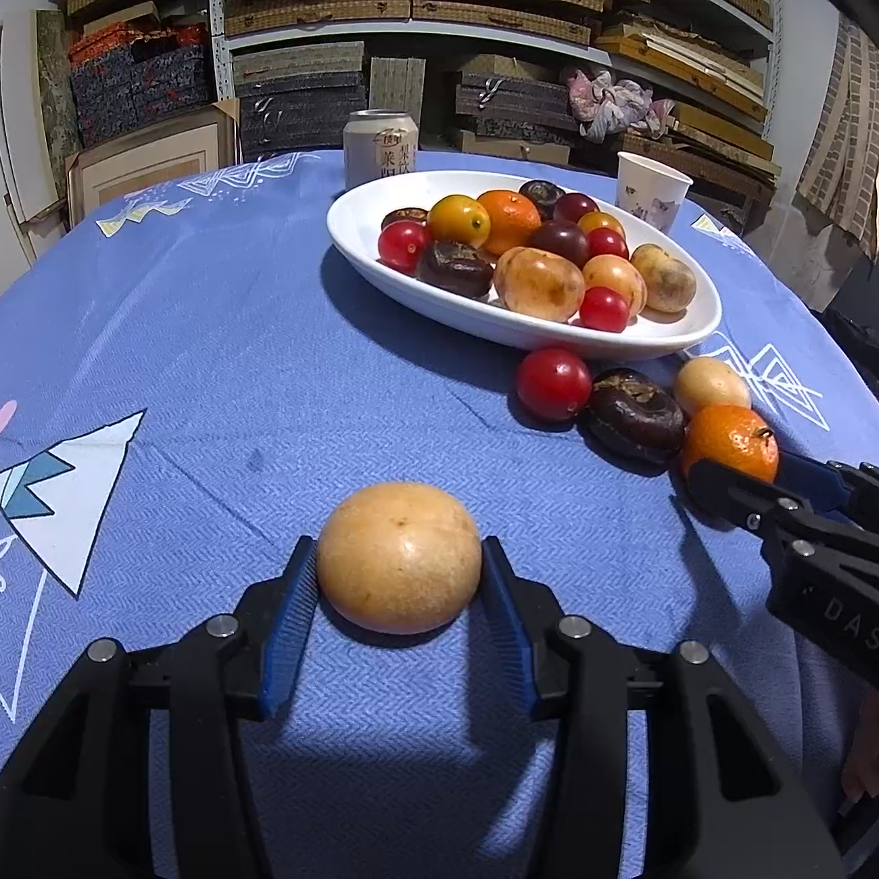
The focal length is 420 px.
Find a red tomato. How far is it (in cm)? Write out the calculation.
Position in the image: (553, 384)
Opposite edges: (525, 357), (580, 412)
Apparent size = sqrt((580 - 525)^2 + (412 - 357)^2) = 78 px
Physical size: about 3.0 cm
Depth = focal length * physical size / apparent size = 420 * 3.0 / 78 = 16.2 cm
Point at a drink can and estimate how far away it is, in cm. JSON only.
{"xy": [381, 147], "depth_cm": 27.5}
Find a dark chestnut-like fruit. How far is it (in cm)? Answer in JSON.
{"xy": [634, 413], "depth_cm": 14.1}
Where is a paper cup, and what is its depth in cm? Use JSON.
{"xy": [651, 190], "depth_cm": 25.0}
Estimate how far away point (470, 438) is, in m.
0.158
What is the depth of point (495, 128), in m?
0.953
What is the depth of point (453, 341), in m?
0.196
